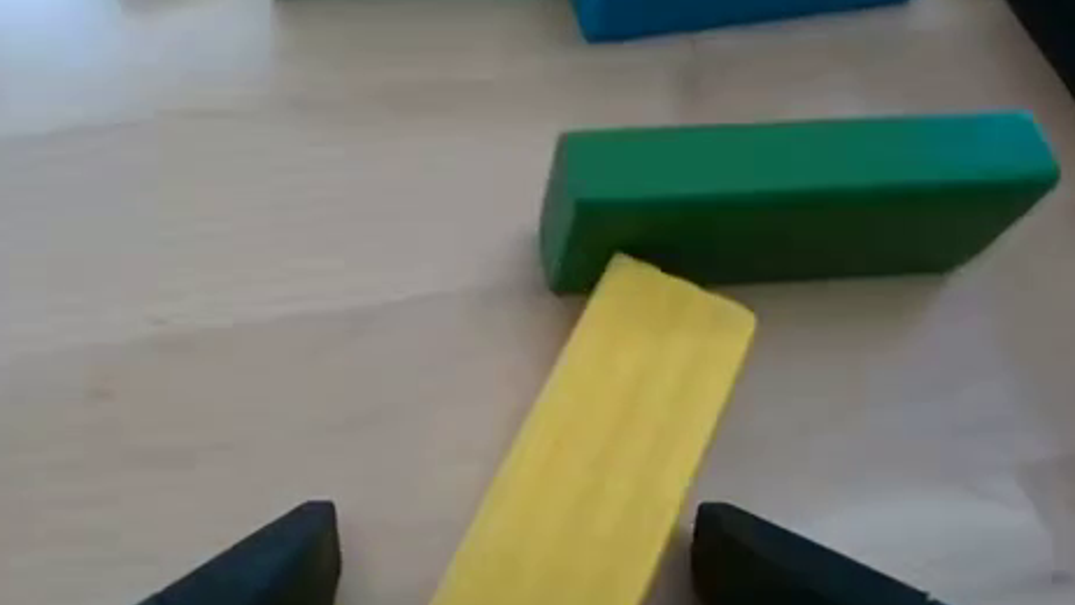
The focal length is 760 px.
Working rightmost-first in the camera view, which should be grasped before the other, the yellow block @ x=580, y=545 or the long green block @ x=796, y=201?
the long green block
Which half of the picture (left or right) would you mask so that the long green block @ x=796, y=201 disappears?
right
